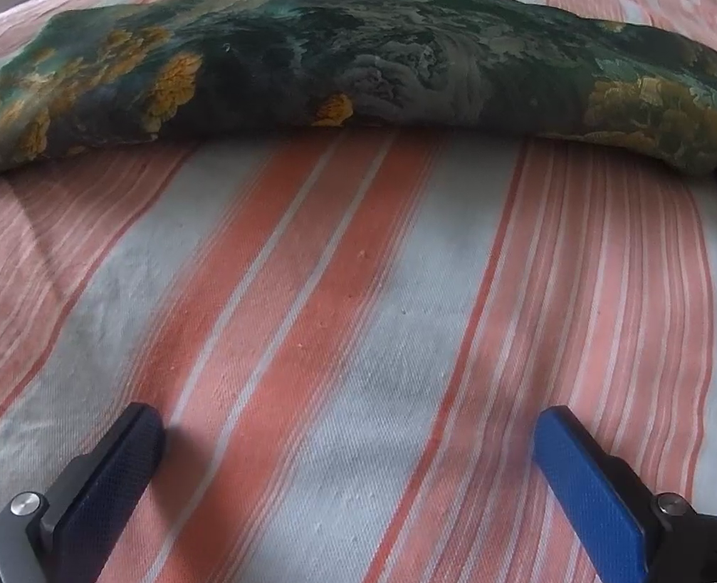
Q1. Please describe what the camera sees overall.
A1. A striped cloth fills most of the view, with a long piece of dark, flower-patterned fabric stretched across the top. Two gripper fingers reach in from the lower left and lower right corners, and nothing is held between them.

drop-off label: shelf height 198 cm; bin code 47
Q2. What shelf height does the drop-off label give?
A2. 198 cm

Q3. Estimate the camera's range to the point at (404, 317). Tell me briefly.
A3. I'd estimate 118 millimetres.

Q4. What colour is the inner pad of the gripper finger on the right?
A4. The pad is blue.

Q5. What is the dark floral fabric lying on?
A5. It is lying on a striped cloth.

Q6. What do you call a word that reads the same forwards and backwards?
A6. It is called a palindrome.

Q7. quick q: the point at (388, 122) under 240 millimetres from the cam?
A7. Yes

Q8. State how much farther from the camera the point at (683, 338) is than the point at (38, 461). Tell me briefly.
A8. 28 millimetres, approximately.

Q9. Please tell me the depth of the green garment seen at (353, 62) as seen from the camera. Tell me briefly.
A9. Approximately 126 millimetres.

